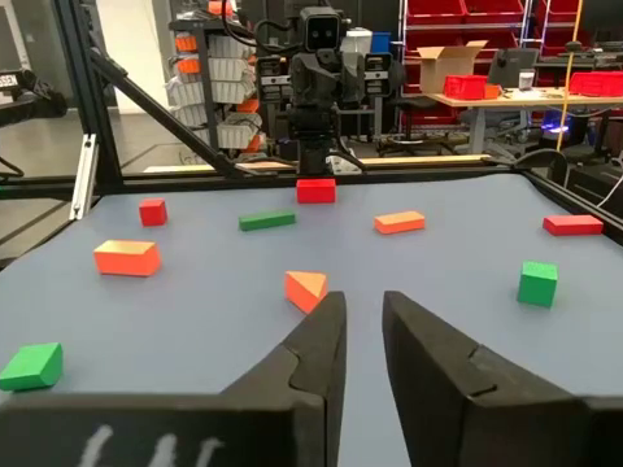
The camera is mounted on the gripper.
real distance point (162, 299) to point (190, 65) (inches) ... 88.4
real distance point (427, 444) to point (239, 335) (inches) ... 12.2
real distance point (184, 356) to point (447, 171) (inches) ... 21.2
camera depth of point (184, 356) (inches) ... 13.7
